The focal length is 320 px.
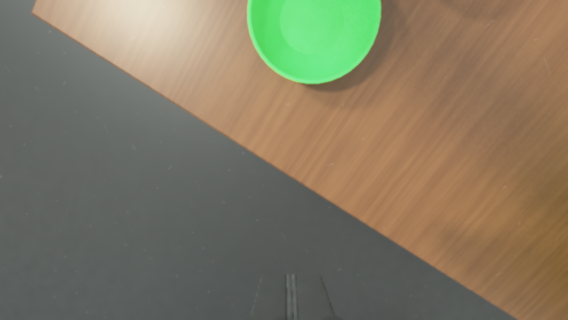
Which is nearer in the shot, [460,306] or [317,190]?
[317,190]

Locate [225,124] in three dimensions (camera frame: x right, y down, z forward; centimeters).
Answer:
(-6.7, -4.1, 37.0)

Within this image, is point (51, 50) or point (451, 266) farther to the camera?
point (51, 50)

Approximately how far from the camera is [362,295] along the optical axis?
116.2 centimetres

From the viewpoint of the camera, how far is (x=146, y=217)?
111.3 centimetres

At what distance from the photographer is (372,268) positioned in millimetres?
1134

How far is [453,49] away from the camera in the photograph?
0.342m

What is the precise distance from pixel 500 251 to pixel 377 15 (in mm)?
320

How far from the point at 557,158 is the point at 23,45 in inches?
51.71

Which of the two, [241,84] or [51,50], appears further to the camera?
[51,50]

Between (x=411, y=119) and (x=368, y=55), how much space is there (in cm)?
8.6

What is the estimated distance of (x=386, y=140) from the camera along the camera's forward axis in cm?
36.8

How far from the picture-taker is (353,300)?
1168 mm

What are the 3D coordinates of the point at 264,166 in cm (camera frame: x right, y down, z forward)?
(-6.2, 2.2, 105.4)

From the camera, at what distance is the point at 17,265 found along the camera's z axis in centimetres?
117.8

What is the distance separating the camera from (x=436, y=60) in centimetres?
34.5

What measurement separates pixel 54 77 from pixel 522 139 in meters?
1.197

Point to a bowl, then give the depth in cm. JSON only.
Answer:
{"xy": [313, 36], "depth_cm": 33.9}
